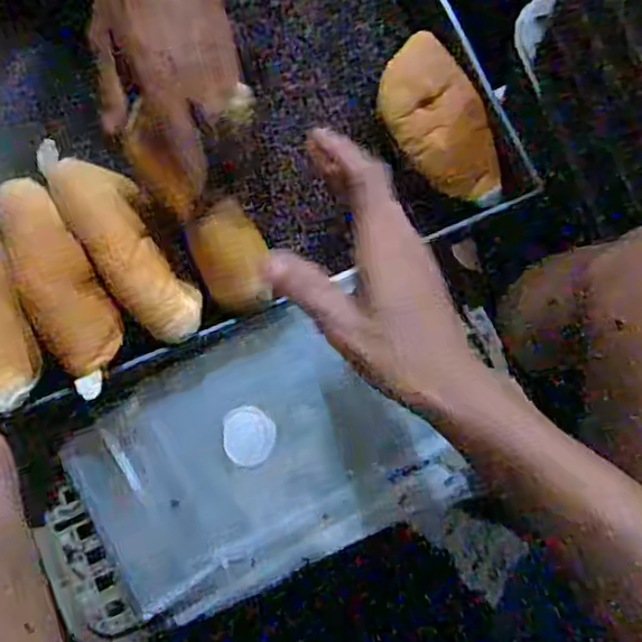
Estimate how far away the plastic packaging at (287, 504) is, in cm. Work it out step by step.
Edge pixels: (62, 615), (445, 441)
True size: about 31.2 cm
Size in pixels = sqrt((445 - 62)^2 + (615 - 441)^2) = 421 px
Focal length: about 730 px
Depth = focal length * true size / size in pixels = 730 * 31.2 / 421 = 54.1 cm
